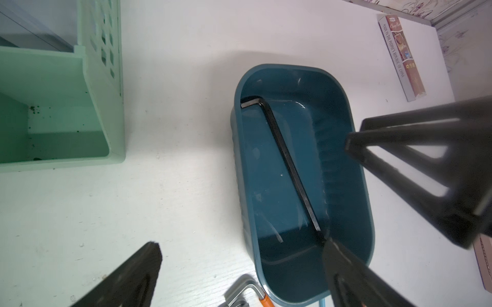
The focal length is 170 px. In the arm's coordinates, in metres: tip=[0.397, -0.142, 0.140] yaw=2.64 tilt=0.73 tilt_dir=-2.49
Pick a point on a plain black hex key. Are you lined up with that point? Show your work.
Plain black hex key: pixel (289, 164)
Spot straight below the gripper: (207, 213)
Gap right in the image ≈ 0.118 m
Gap up in the image ≈ 0.061 m
Image right, in the arm's axes = (cos(yaw), sin(yaw)) = (cos(2.64), sin(2.64)) = (-0.877, 0.481)
Image up, in the arm's axes = (-sin(yaw), cos(yaw)) = (-0.481, -0.877)
Move = gap right × image right + gap up × image up = 0.118 × (-0.877, 0.481) + 0.061 × (-0.481, -0.877) = (-0.133, 0.003) m
Target = tip + move = (0.397, -0.142) + (-0.133, 0.003) = (0.264, -0.139) m
Distance to move = √((-0.133)² + 0.003²) = 0.133 m
Lined up (within 0.02 m)? 0.133 ≥ 0.02, so no
